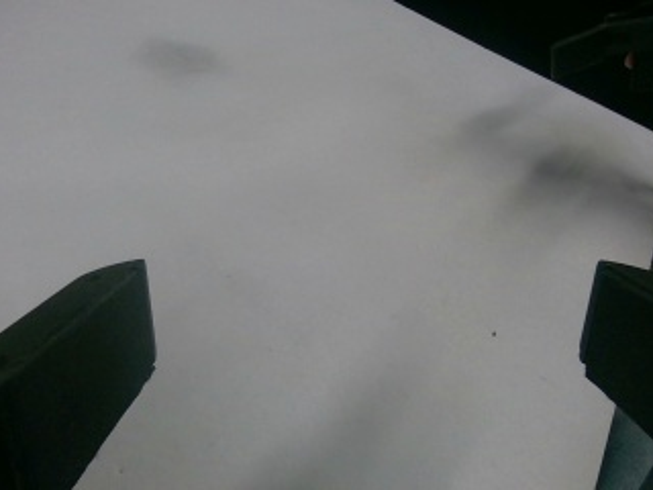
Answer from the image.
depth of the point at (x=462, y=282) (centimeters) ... 24
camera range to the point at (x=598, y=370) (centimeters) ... 8
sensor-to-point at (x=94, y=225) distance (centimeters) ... 20
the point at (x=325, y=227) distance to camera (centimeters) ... 24
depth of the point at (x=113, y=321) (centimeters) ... 7
